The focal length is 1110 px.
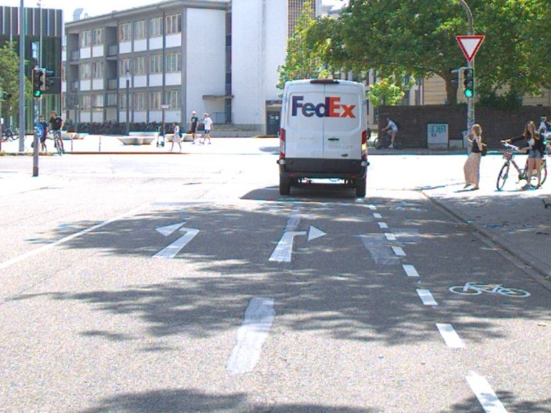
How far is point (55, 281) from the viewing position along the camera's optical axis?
11045 millimetres

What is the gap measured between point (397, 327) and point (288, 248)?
562 cm

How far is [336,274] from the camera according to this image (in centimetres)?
1184

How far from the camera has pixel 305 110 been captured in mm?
24626

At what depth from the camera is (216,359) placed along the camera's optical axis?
741 cm

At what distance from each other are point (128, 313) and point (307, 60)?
7103 centimetres

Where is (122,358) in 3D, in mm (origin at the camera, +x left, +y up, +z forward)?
(1014, -956, 7475)

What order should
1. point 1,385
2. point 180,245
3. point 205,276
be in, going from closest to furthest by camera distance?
1. point 1,385
2. point 205,276
3. point 180,245

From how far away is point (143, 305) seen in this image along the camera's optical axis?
9650 mm

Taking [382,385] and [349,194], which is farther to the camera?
[349,194]

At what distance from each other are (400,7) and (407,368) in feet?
184

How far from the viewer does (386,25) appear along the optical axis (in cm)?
6099

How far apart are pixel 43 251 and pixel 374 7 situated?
50639mm

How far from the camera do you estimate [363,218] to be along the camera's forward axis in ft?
63.9

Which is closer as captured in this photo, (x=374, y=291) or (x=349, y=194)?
(x=374, y=291)

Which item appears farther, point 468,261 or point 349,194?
point 349,194

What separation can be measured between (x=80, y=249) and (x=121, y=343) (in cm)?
620

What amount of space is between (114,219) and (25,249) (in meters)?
4.40

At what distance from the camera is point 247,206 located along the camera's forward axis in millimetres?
21852

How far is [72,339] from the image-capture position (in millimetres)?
8028

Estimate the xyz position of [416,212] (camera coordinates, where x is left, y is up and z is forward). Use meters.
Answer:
(-2.68, -0.10, 21.29)

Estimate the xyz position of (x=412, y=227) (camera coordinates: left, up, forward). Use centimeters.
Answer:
(-221, -31, 1809)

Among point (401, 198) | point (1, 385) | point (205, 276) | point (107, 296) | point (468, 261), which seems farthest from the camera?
point (401, 198)
